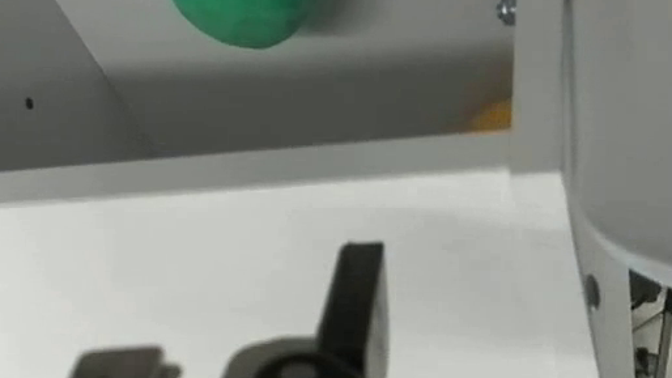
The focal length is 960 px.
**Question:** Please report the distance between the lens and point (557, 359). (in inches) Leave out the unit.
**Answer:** 8

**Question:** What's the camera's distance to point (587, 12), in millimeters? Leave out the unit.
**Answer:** 186

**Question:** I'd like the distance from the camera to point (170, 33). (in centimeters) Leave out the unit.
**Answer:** 47

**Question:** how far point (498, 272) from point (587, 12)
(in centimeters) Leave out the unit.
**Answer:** 5

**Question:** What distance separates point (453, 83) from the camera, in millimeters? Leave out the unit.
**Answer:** 469

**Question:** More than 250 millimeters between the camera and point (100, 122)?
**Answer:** yes

